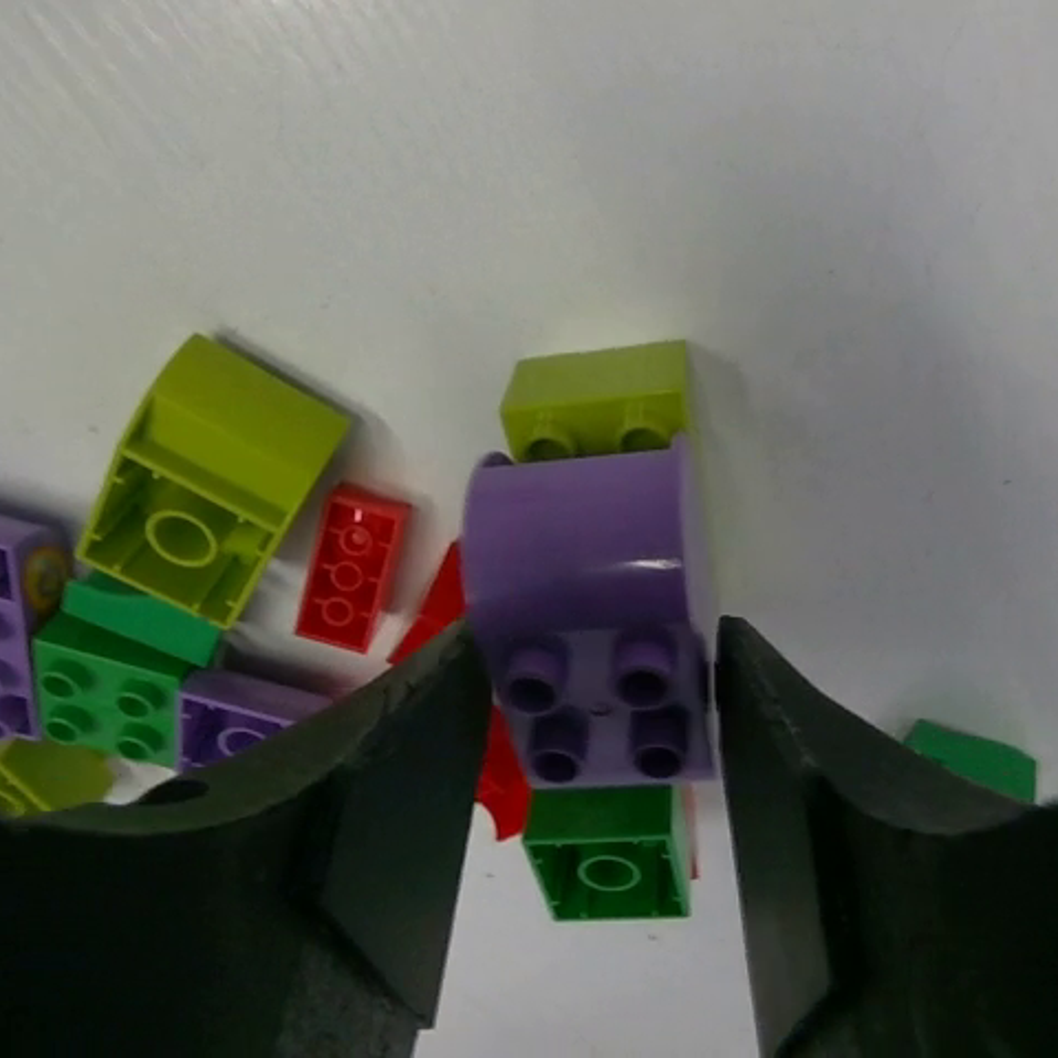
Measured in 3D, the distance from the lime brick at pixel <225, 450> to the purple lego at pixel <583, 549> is 7.5 cm.
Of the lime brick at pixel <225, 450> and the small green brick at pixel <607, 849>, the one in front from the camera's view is the lime brick.
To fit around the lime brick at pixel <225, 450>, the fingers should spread 3.1 cm.
